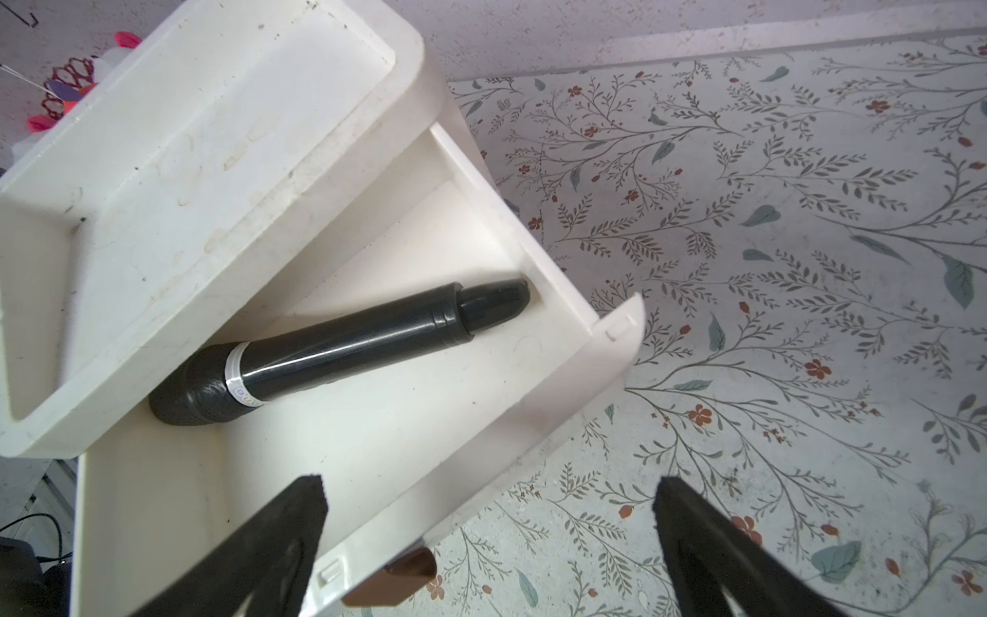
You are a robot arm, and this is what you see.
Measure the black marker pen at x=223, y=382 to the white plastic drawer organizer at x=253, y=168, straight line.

11.3 centimeters

